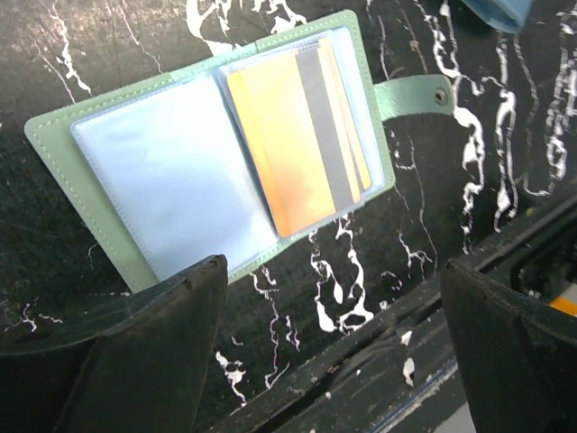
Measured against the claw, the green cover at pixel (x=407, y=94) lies right.
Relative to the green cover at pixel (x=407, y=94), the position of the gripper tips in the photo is lower.
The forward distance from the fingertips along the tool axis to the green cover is 11.9 cm.
